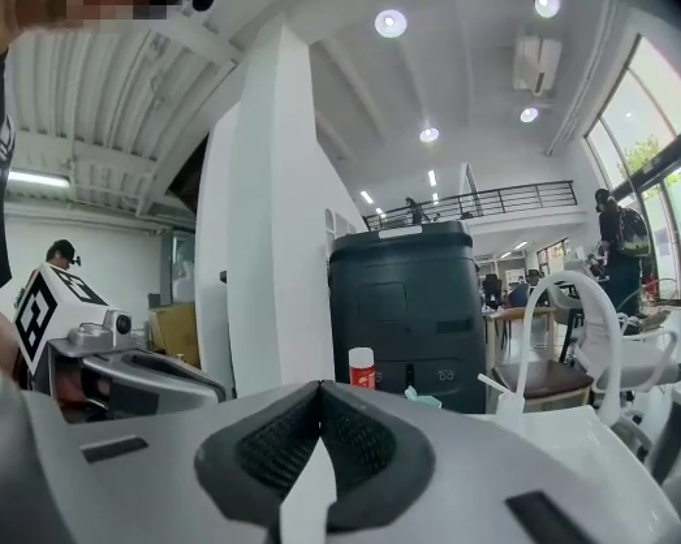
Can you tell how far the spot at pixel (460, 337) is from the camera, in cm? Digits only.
55.7
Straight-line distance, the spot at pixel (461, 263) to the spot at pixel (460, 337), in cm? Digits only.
23.7
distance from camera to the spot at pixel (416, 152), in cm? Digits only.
472.2
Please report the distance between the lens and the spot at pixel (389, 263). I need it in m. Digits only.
0.632
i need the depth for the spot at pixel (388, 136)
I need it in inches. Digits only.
167.5
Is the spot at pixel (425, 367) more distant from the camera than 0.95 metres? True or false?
false
